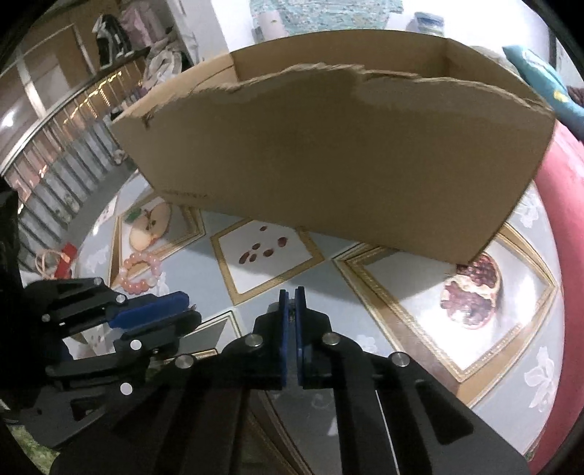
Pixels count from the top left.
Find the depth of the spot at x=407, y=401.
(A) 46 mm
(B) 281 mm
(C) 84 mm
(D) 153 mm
A
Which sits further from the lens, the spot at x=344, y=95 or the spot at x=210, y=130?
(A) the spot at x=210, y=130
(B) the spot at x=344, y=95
A
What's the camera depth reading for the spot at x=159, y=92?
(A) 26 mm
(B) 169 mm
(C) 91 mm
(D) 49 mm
B
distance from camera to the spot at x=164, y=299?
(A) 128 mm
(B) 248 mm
A
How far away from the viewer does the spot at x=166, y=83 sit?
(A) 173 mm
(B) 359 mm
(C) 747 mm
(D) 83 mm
A
